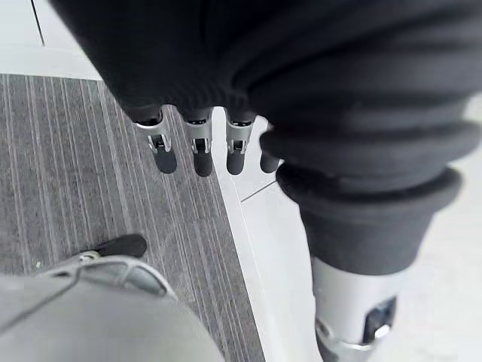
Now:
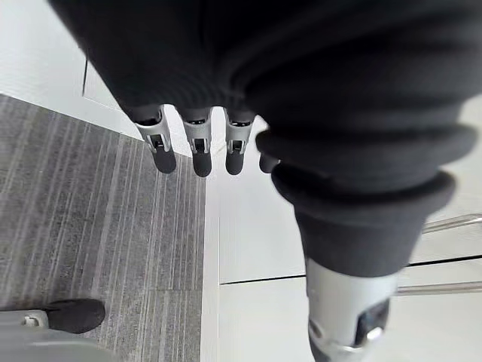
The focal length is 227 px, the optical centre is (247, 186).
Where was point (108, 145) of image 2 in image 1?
[89, 96]
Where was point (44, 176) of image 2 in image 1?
[42, 142]
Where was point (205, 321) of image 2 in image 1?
[237, 239]
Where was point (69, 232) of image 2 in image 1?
[87, 188]
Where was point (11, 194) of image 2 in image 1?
[20, 165]
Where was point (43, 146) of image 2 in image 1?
[29, 113]
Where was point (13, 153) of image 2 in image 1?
[5, 126]
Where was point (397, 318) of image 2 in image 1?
hidden
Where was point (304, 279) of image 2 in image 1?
hidden
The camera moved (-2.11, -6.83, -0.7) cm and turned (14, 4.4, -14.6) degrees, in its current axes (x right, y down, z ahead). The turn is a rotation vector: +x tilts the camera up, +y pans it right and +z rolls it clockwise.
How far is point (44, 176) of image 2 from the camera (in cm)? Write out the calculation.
Match in image 1: (42, 142)
Lens distortion: small
Without the rotation = (42, 142) rotated by (-14, -4.4, 14.6) degrees = (30, 143)
Disparity in y = 143 - 176 = -33 px
Pixels from centre = 143 - 186 = -43 px
Depth = (focal length × move down - pixels from centre × move ahead) / disparity = (227 × (-6.83) - (-43) × (-0.7)) / (-33) = (-1550.41 - 30.1) / (-33) = -1580.51 / (-33) = 47.9 cm
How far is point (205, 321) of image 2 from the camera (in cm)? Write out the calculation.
Match in image 1: (237, 239)
Lens distortion: small
Without the rotation = (237, 239) rotated by (-14, -4.4, 14.6) degrees = (196, 295)
Disparity in y = 295 - 321 = -26 px
Pixels from centre = 295 - 186 = 109 px
Depth = (focal length × move down - pixels from centre × move ahead) / disparity = (227 × (-6.83) - 109 × (-0.7)) / (-26) = (-1550.41 - (-76.3)) / (-26) = -1474.11 / (-26) = 56.7 cm
